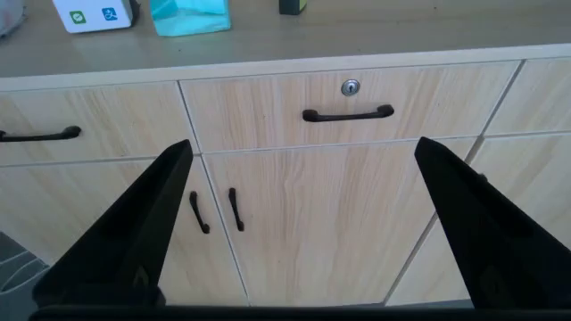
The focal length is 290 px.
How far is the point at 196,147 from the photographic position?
15.66 inches
